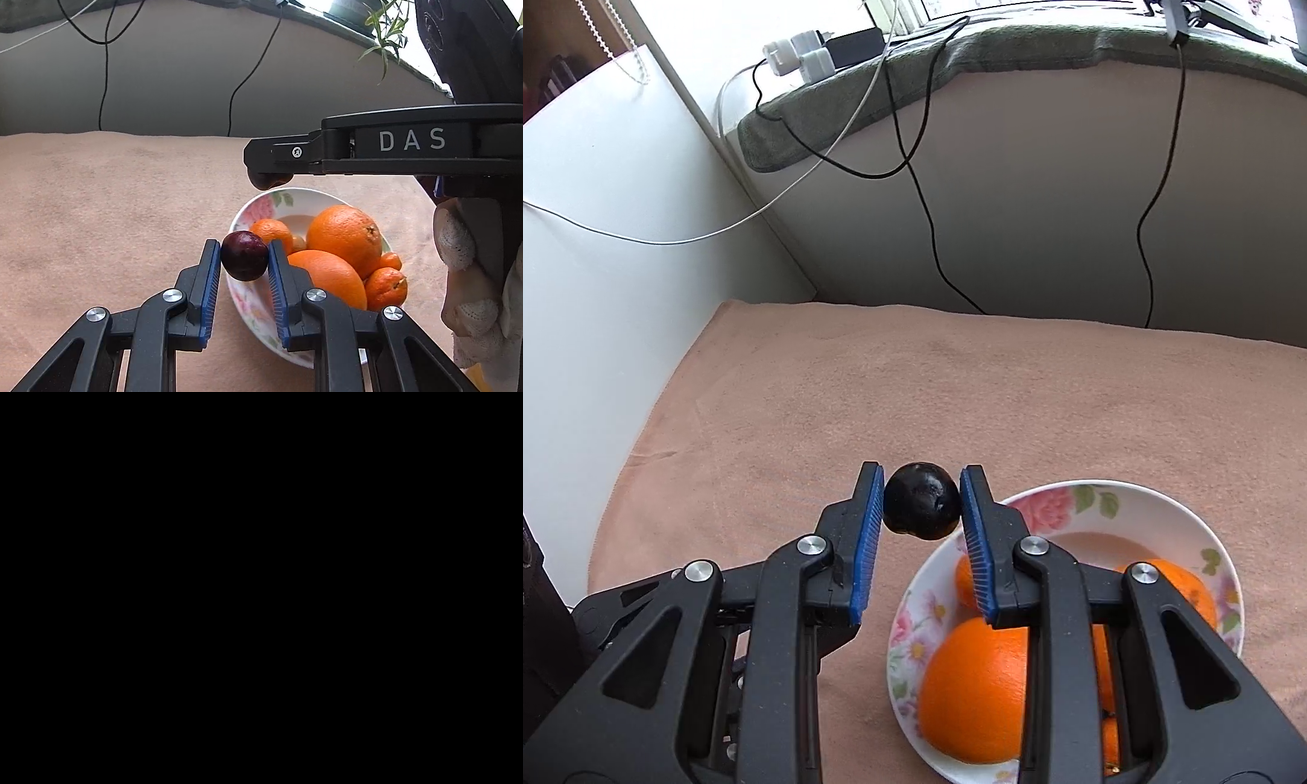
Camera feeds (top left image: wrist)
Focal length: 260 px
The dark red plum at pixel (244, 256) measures 2.2 centimeters across.
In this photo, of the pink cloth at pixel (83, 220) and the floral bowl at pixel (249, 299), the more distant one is the pink cloth.
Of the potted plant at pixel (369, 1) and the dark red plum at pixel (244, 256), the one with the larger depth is the potted plant.
